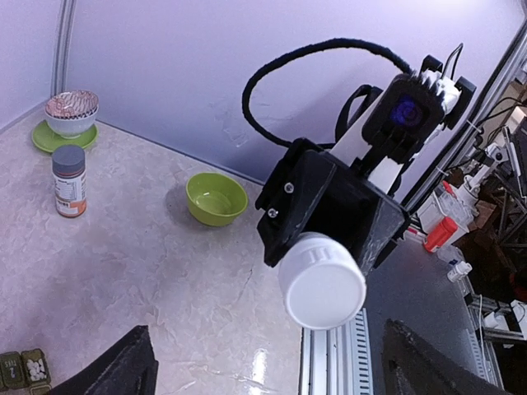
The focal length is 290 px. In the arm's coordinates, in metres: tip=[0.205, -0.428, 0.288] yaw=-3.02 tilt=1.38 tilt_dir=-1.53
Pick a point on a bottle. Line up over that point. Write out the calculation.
Bottle: at (68, 160)
Going straight down, the gripper lands: below the image
Error right in the image ≈ -0.226 m
Error up in the image ≈ 0.258 m
Image right, in the arm's axes = (cos(yaw), sin(yaw)) = (cos(-3.02), sin(-3.02)) = (-0.993, -0.121)
Image up, in the arm's axes = (-sin(yaw), cos(yaw)) = (0.121, -0.993)
Move = error right × image right + error up × image up = -0.226 × (-0.993, -0.121) + 0.258 × (0.121, -0.993) = (0.256, -0.229) m
Goal = tip + move = (0.205, -0.428) + (0.256, -0.229) = (0.461, -0.657) m
Length of the move = √(0.256² + (-0.229)²) = 0.343 m
Lined up before the move (within 0.02 m)? 0.343 ≥ 0.02, so no
